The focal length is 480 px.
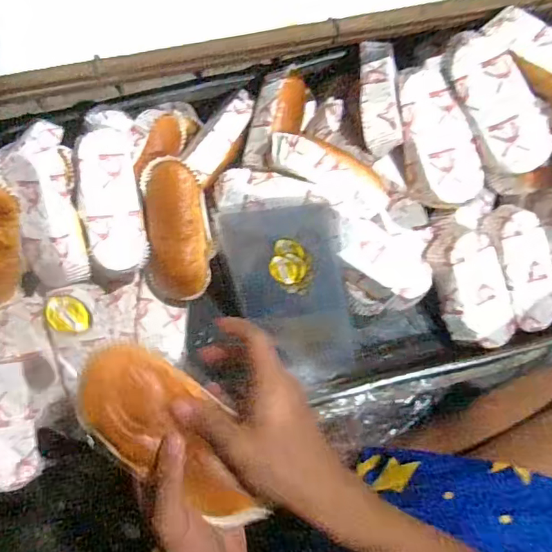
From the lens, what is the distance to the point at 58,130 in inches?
19.37

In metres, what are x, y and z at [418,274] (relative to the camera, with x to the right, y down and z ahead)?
(0.142, -0.003, 0.531)

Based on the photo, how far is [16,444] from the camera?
43.5 centimetres

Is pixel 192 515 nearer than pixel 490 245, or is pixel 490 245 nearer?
pixel 192 515

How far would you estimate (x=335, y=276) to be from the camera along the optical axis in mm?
585

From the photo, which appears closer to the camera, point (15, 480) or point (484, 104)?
point (15, 480)

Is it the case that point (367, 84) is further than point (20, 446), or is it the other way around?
point (367, 84)

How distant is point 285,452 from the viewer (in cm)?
31.4

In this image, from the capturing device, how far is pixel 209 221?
0.491m

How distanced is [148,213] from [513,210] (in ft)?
1.323

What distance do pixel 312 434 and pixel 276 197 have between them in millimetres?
231

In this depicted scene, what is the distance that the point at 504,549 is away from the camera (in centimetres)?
46.2

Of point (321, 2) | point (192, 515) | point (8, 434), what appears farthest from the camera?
point (321, 2)

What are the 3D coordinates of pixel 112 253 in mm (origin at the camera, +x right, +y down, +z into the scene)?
(-169, -24, 462)

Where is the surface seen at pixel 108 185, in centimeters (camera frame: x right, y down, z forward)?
(-16.9, -9.0, 44.9)

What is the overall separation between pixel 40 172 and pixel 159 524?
1.054 feet

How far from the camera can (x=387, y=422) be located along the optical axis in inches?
23.01

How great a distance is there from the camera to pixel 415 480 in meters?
0.510

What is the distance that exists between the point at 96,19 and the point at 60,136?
0.128 meters

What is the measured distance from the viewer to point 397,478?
51.9 cm

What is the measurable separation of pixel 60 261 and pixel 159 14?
10.84 inches

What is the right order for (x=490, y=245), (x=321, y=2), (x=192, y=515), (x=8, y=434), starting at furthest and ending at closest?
(x=490, y=245) > (x=321, y=2) > (x=8, y=434) > (x=192, y=515)

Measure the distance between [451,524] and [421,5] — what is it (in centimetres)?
50.2
